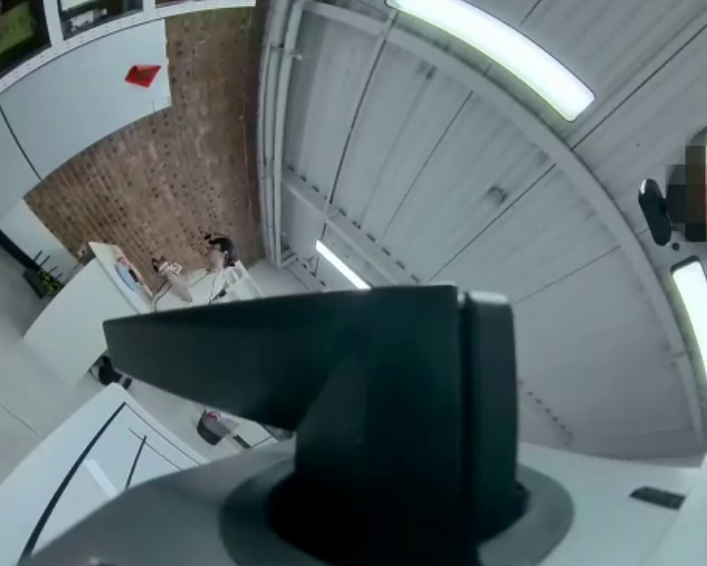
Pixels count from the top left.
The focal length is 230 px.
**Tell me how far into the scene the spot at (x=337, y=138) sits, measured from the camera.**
2404 millimeters

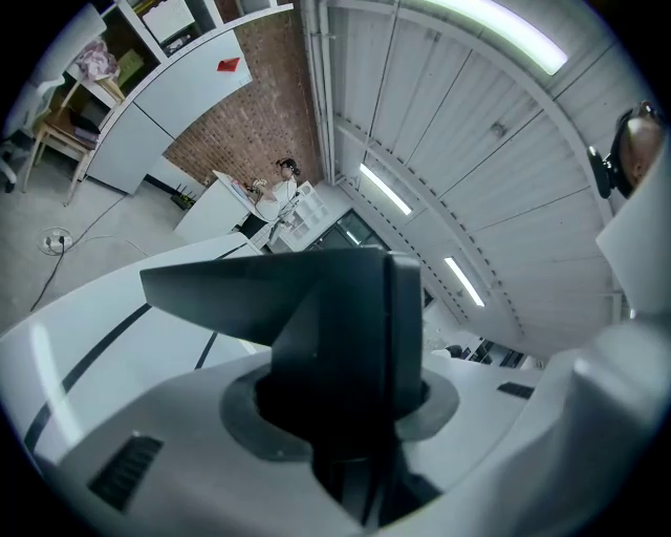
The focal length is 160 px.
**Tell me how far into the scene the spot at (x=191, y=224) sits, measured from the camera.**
1285 millimeters

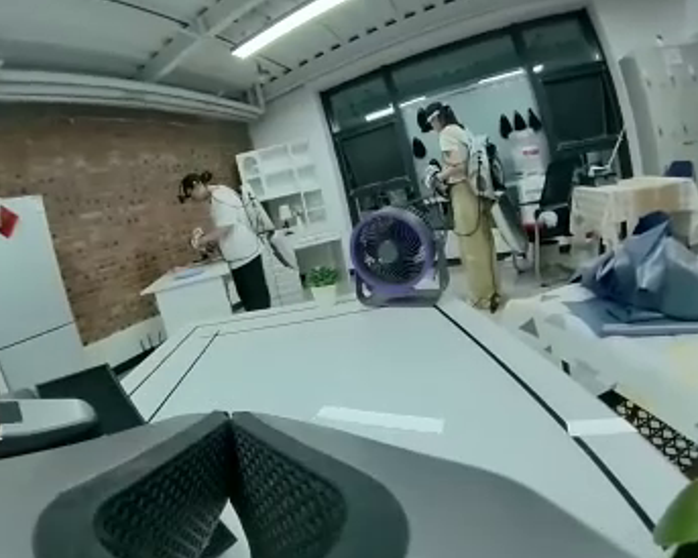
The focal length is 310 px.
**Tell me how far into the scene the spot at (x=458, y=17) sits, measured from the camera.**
3083 millimeters

